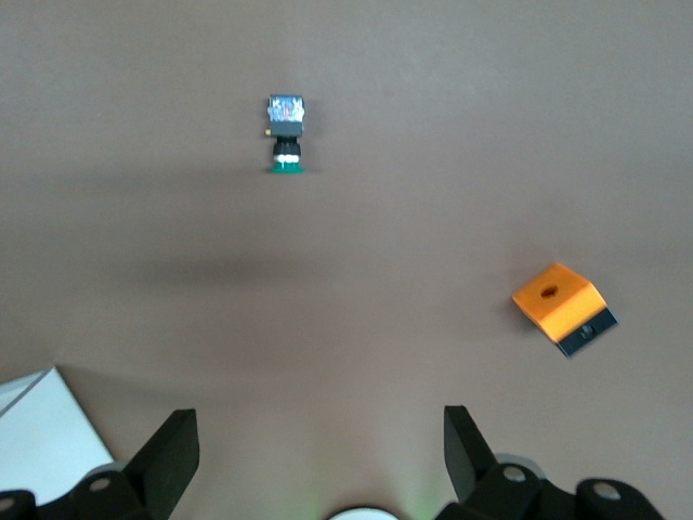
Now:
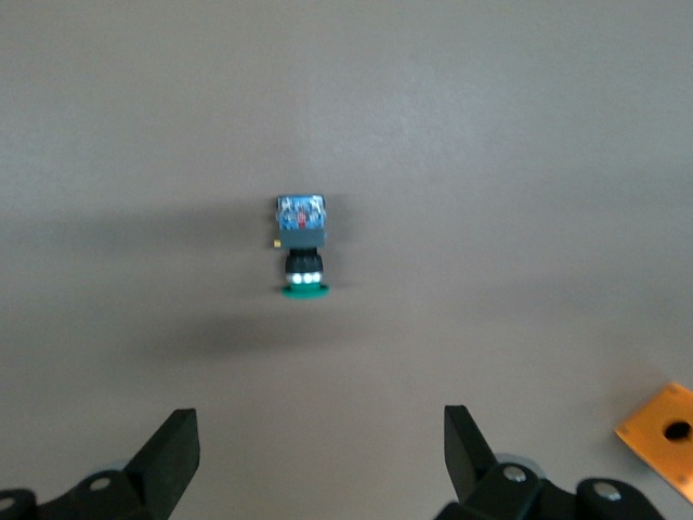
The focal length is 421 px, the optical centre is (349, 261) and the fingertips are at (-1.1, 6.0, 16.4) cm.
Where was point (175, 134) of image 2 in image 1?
[193, 44]
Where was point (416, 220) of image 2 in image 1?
[372, 123]
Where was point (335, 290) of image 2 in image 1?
[308, 173]
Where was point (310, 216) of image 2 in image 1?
[293, 112]
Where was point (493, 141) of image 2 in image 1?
[432, 66]
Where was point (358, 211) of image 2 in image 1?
[329, 114]
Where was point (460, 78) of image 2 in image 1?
[409, 14]
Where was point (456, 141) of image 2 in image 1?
[405, 64]
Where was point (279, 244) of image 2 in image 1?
[269, 132]
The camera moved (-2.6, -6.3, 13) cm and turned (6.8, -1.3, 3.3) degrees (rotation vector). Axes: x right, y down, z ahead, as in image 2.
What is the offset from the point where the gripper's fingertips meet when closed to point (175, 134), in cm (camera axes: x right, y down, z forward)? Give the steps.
In image 1: (193, 44)
Lens distortion: small
With the camera's turn undone = (193, 44) rotated by (-6.8, 1.3, -3.3) degrees = (201, 114)
Shift in x = 201 − 175 = 26 px
Pixels from centre = 201 − 349 = -148 px
Depth = (focal length × move right − pixels from centre × move ahead) ÷ shift = (421 × (-2.6) − (-148) × 13) ÷ 26 = (-1094.6 − (-1924)) ÷ 26 = 829.4 ÷ 26 = 31.9 cm
Right of the camera = (x − centre x) × depth ÷ focal length = (175 − 349) × 31.9 ÷ 421 = -13.2 cm
Down from the camera = (y − centre y) × depth ÷ focal length = (134 − 261) × 31.9 ÷ 421 = -9.6 cm
Offset = (right, down, depth) − fingertips = (-13.2, -9.6, 31.9) − (-1.1, 6.0, 16.4) = (-12.1, -15.6, 15.5) cm
If I closed now, would that point be between the fingertips? no
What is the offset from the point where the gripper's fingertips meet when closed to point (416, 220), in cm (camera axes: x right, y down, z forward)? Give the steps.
In image 1: (372, 123)
Lens distortion: small
With the camera's turn undone = (372, 123) rotated by (-6.8, 1.3, -3.3) degrees = (374, 175)
Shift in y = 175 − 220 = -45 px
Pixels from centre = 175 − 261 = -86 px
Depth = (focal length × move down − pixels from centre × move ahead) ÷ shift = (421 × (-6.3) − (-86) × 13) ÷ (-45) = (-2652.3 − (-1118)) ÷ (-45) = -1534.3 ÷ (-45) = 34.1 cm
Right of the camera = (x − centre x) × depth ÷ focal length = (416 − 349) × 34.1 ÷ 421 = 5.4 cm
Down from the camera = (y − centre y) × depth ÷ focal length = (220 − 261) × 34.1 ÷ 421 = -3.3 cm
Offset = (right, down, depth) − fingertips = (5.4, -3.3, 34.1) − (-1.1, 6.0, 16.4) = (6.5, -9.3, 17.7) cm
If I closed now, would that point be between the fingertips? no
